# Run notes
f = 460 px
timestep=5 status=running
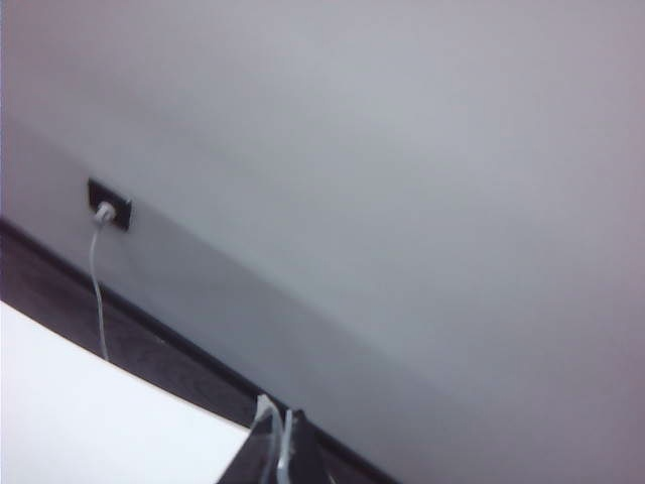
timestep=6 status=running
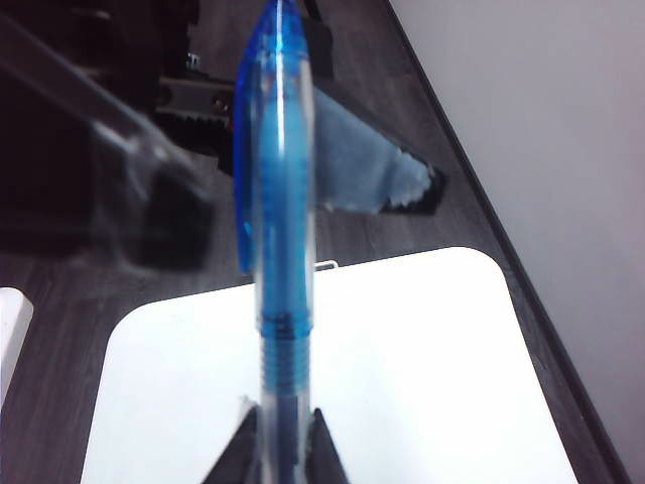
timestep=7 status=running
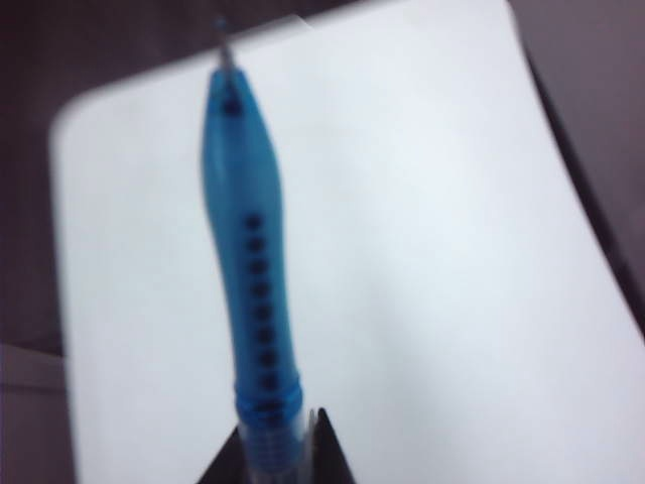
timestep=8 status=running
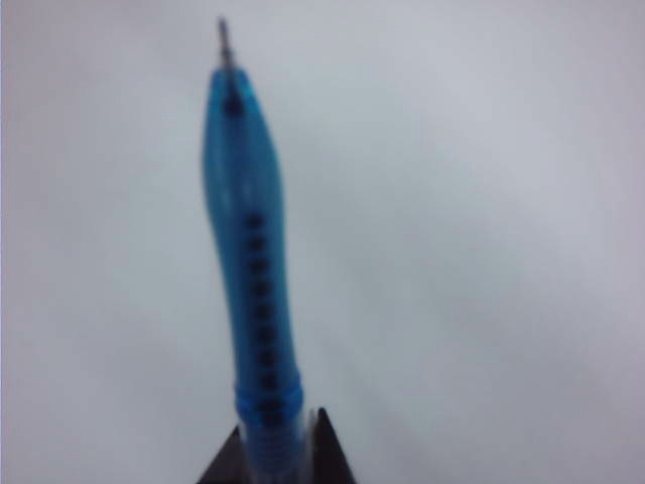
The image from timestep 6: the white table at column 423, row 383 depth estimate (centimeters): 46.8
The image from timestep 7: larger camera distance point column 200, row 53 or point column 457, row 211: point column 200, row 53
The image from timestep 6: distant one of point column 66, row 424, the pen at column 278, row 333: point column 66, row 424
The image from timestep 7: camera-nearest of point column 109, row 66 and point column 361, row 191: point column 361, row 191
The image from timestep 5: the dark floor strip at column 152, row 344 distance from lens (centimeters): 106.3
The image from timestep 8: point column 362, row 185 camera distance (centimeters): 17.4
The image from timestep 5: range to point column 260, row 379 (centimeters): 99.0
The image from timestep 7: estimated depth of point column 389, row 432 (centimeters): 34.6
